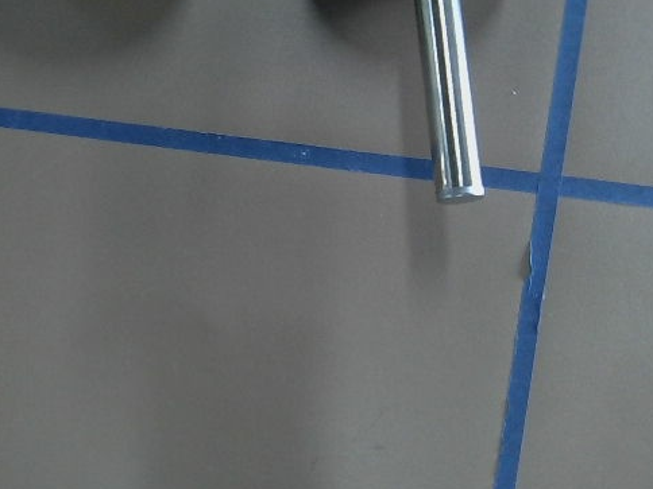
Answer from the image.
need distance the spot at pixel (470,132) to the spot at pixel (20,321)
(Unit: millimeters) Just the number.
237

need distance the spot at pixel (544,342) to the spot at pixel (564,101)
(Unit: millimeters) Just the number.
116

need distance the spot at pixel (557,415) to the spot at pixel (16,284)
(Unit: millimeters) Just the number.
276

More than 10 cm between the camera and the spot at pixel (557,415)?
Yep.

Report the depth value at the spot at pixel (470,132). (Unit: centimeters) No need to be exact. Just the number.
25

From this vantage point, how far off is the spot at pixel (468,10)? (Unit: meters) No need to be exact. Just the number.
0.30

